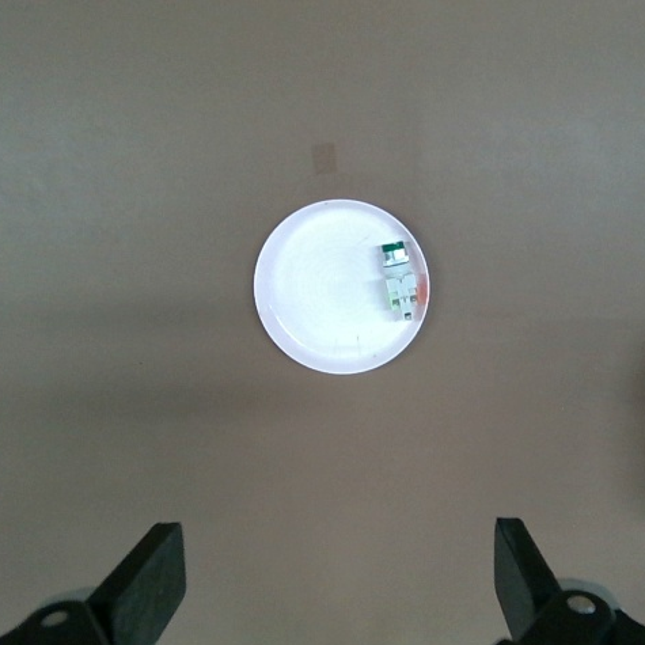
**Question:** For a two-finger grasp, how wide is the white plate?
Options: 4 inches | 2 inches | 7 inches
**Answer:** 7 inches

